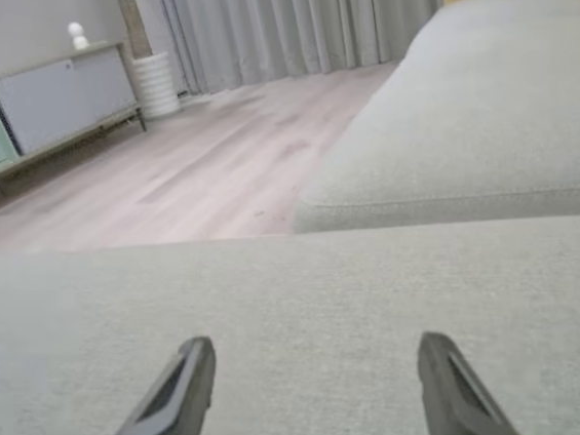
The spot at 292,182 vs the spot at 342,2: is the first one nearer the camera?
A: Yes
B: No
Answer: A
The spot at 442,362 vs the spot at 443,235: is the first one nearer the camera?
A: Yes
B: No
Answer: A
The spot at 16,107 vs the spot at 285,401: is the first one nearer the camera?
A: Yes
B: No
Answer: B
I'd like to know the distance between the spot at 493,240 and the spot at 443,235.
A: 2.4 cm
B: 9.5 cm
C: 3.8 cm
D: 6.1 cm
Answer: C
